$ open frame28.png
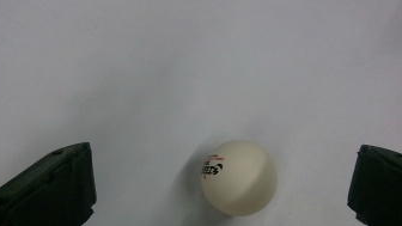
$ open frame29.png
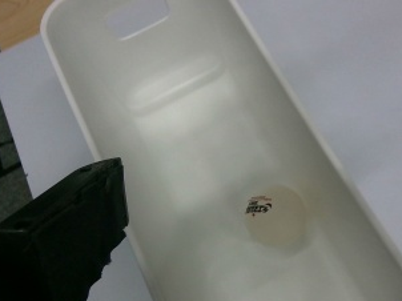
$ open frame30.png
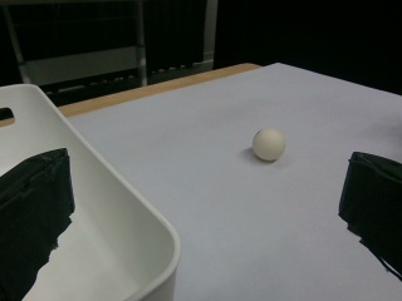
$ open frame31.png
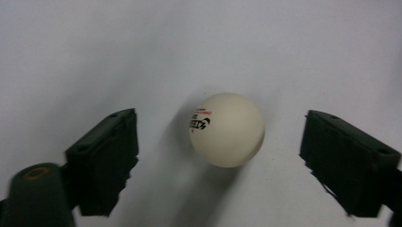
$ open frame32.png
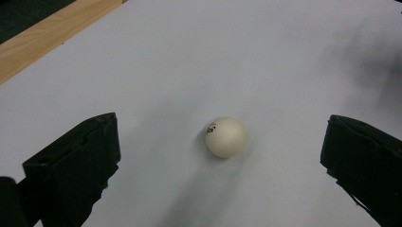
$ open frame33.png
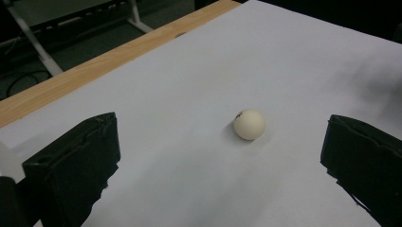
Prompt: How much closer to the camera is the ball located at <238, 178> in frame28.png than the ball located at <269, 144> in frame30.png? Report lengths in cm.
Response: 20.0 cm

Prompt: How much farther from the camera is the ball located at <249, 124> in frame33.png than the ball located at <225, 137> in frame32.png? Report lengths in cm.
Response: 6.3 cm

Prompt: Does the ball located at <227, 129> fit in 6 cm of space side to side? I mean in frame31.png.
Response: yes

